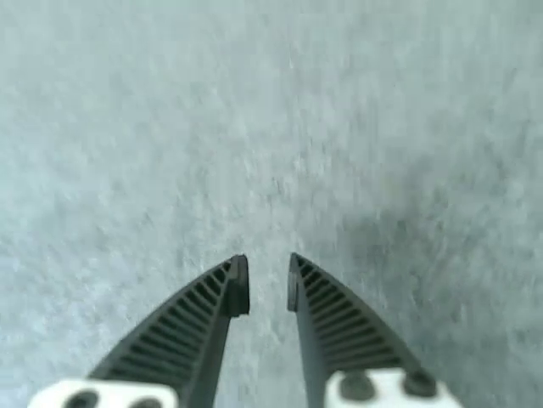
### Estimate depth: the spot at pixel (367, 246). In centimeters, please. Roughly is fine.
about 27 centimeters

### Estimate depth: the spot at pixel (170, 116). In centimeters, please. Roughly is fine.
about 33 centimeters

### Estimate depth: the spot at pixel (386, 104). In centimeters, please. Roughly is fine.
about 30 centimeters

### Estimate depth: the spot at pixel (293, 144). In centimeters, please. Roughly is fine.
about 30 centimeters

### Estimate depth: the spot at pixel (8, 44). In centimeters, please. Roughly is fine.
about 40 centimeters

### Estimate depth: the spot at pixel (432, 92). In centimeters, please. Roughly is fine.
about 30 centimeters

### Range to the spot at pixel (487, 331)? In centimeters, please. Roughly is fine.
about 23 centimeters

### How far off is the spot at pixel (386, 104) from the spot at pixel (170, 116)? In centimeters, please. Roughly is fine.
about 18 centimeters

